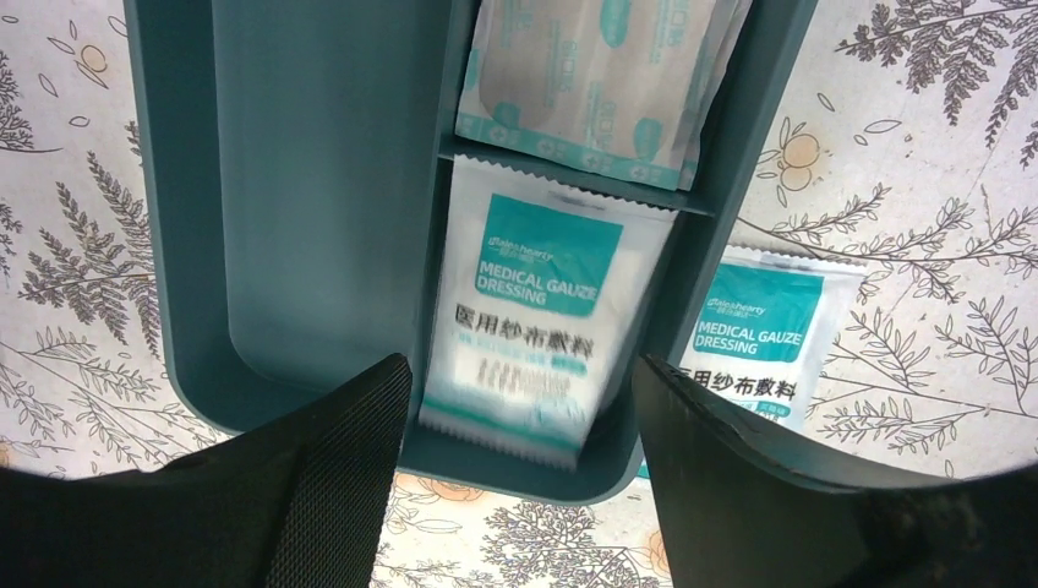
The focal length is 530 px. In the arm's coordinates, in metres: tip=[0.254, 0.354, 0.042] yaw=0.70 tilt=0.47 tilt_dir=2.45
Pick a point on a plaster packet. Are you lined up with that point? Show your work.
Plaster packet: at (585, 70)
Going straight down, the gripper lands at: (527, 330)
Offset right in the picture ≈ 0.016 m
Offset up in the picture ≈ 0.076 m
Picture right, in the arm's axes = (cos(yaw), sin(yaw)) = (cos(0.70), sin(0.70)) = (0.765, 0.644)
Picture up, in the arm's axes = (-sin(yaw), cos(yaw)) = (-0.644, 0.765)
Move = offset right · picture right + offset up · picture up = 0.016 · (0.765, 0.644) + 0.076 · (-0.644, 0.765) = (-0.037, 0.068) m
New position = tip + move = (0.254, 0.354) + (-0.037, 0.068) = (0.217, 0.422) m
Distance to move = √((-0.037)² + 0.068²) = 0.077 m
Lined up (within 0.02 m)? 0.077 ≥ 0.02, so no
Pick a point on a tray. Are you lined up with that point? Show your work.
Tray: at (296, 92)
Going straight down, the gripper lands at: (527, 330)
Offset right in the picture ≈ -0.069 m
Offset up in the picture ≈ 0.071 m
Picture right, in the arm's axes = (cos(yaw), sin(yaw)) = (cos(0.70), sin(0.70)) = (0.765, 0.644)
Picture up, in the arm's axes = (-sin(yaw), cos(yaw)) = (-0.644, 0.765)
Move = offset right · picture right + offset up · picture up = -0.069 · (0.765, 0.644) + 0.071 · (-0.644, 0.765) = (-0.099, 0.010) m
New position = tip + move = (0.254, 0.354) + (-0.099, 0.010) = (0.155, 0.364) m
Distance to move = √((-0.099)² + 0.010²) = 0.100 m
Lined up (within 0.02 m)? 0.100 ≥ 0.02, so no
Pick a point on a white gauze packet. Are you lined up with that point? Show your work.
White gauze packet: at (552, 248)
Going straight down, the gripper lands at: (527, 330)
Offset right in the picture ≈ 0.008 m
Offset up in the picture ≈ 0.028 m
Picture right, in the arm's axes = (cos(yaw), sin(yaw)) = (cos(0.70), sin(0.70)) = (0.765, 0.644)
Picture up, in the arm's axes = (-sin(yaw), cos(yaw)) = (-0.644, 0.765)
Move = offset right · picture right + offset up · picture up = 0.008 · (0.765, 0.644) + 0.028 · (-0.644, 0.765) = (-0.012, 0.027) m
New position = tip + move = (0.254, 0.354) + (-0.012, 0.027) = (0.242, 0.381) m
Distance to move = √((-0.012)² + 0.027²) = 0.030 m
Lined up (within 0.02 m)? 0.030 ≥ 0.02, so no
